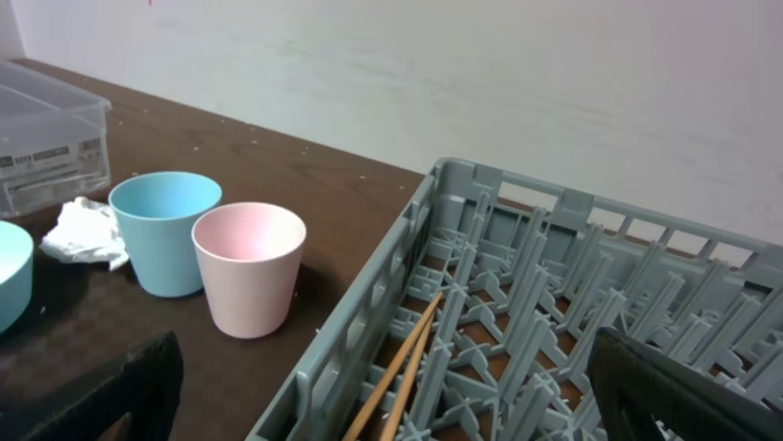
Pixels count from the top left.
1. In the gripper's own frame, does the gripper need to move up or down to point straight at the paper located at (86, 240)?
In the gripper's frame, pointing straight at the paper located at (86, 240) requires the gripper to move down.
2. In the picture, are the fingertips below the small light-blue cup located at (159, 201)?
Yes.
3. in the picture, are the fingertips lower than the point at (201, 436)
No.
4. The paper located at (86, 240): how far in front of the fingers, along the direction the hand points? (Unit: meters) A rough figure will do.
Still 0.22 meters.
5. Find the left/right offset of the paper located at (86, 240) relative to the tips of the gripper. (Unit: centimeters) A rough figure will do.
Probably 25 centimeters left.
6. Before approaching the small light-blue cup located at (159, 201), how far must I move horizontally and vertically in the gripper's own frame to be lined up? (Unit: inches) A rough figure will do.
The gripper should go 8 inches left and 2 inches down.
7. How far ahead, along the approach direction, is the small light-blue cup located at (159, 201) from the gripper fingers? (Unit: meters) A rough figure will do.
0.23 meters forward.
